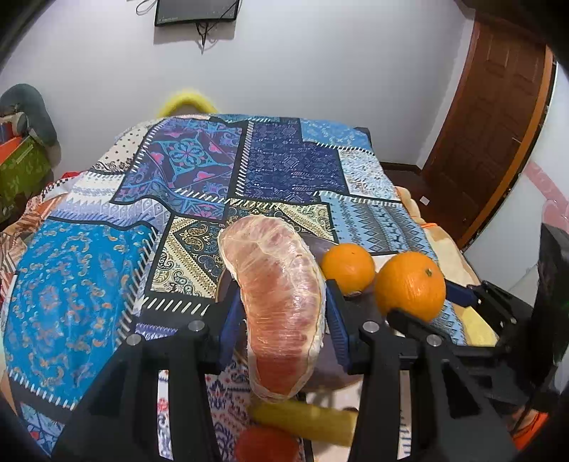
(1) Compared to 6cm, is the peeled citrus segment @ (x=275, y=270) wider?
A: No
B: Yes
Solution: A
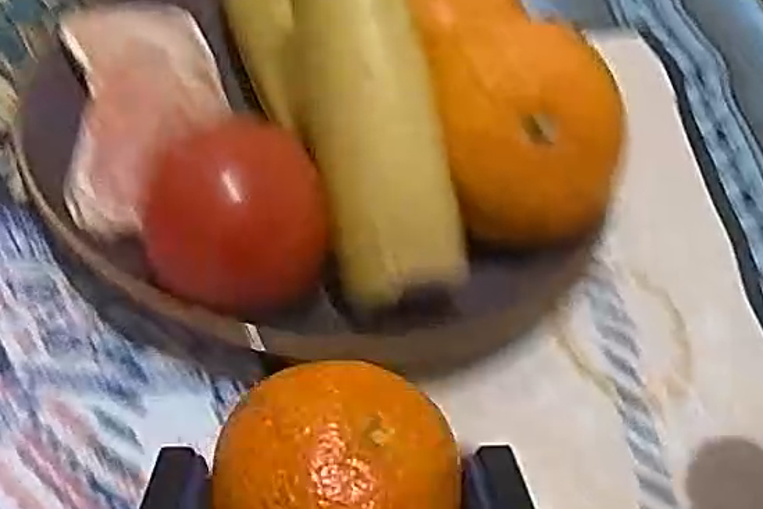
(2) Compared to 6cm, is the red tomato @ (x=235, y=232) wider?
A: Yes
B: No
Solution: B
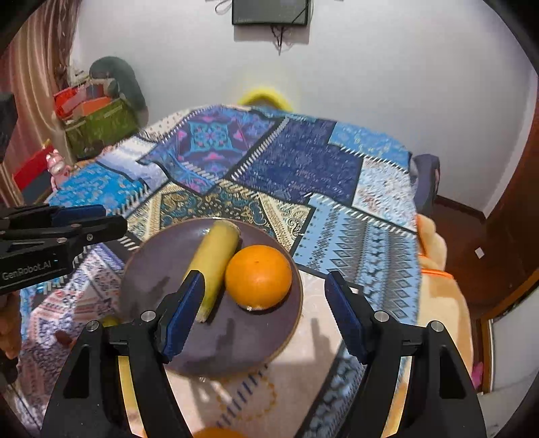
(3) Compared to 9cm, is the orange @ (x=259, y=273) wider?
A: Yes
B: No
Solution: B
